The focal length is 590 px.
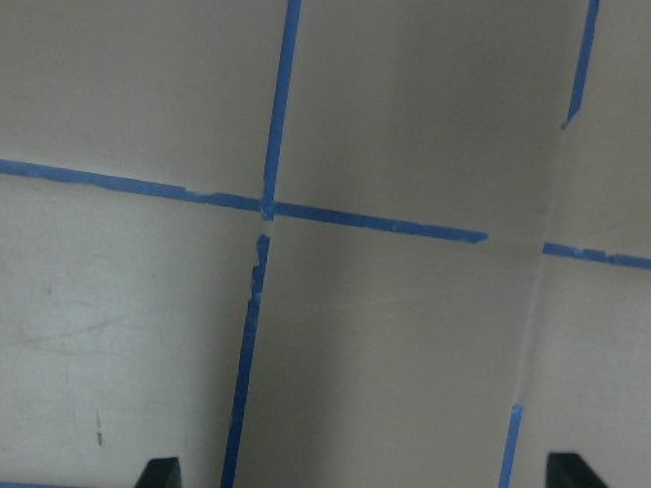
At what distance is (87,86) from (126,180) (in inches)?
2.83

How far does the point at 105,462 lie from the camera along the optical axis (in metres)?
0.458

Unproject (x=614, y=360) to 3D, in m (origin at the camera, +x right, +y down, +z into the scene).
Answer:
(0.257, 0.104, 0.531)

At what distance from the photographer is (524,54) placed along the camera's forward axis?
488 mm

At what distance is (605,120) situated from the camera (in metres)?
0.507

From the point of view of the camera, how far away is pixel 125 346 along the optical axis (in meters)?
0.452

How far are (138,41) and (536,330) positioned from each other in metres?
0.397

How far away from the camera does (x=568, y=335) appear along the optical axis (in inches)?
20.49

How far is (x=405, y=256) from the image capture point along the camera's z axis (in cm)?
48.6

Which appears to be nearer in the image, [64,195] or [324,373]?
[64,195]

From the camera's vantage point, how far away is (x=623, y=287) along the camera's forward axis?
52.6 centimetres

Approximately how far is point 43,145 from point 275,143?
16.9 centimetres

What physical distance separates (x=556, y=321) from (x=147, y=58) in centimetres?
39.7

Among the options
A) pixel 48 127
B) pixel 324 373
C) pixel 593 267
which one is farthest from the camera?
pixel 593 267

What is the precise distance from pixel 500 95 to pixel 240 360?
300 millimetres

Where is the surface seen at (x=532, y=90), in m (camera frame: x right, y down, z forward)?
(0.170, -0.126, 0.493)

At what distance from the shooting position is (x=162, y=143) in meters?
0.443

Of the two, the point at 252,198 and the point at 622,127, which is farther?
the point at 622,127

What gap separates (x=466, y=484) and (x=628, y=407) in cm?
16.5

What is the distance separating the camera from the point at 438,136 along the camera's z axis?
48.2cm

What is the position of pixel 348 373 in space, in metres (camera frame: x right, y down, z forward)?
(0.019, 0.106, 0.487)

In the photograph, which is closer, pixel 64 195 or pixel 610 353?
pixel 64 195

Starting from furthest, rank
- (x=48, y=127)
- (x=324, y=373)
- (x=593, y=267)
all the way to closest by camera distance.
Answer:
(x=593, y=267)
(x=324, y=373)
(x=48, y=127)
